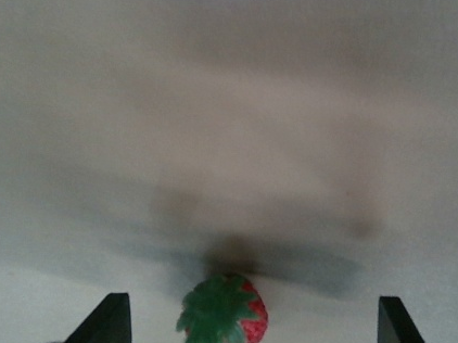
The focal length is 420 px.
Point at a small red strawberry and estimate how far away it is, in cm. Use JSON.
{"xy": [224, 319], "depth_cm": 14.3}
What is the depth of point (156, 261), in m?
0.160
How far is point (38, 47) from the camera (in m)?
0.116
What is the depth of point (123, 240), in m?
0.155
